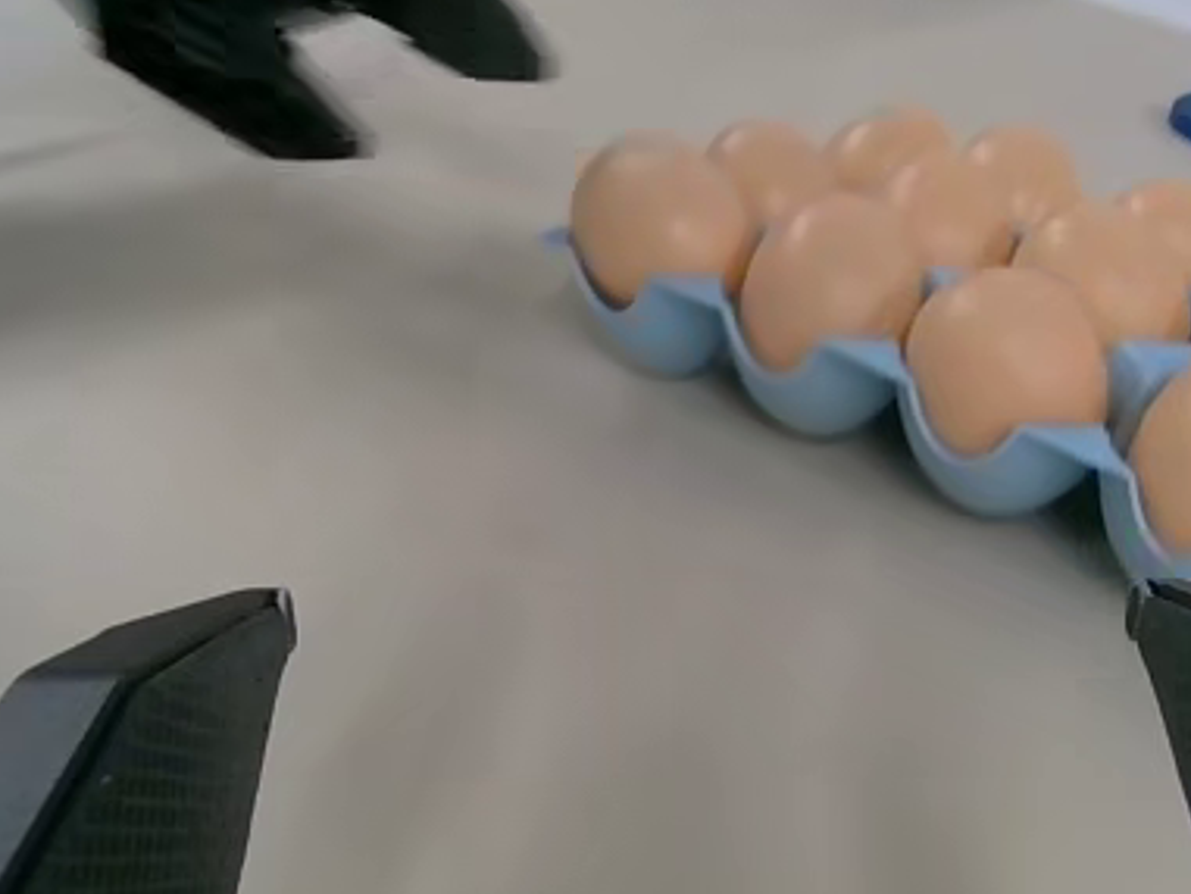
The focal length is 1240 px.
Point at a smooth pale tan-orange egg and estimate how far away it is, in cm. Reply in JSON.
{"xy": [1005, 354], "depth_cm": 24.0}
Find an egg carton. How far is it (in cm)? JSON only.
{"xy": [679, 326], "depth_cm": 28.9}
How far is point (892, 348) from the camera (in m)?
0.26
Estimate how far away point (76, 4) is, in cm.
30.9
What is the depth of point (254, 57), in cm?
30.7
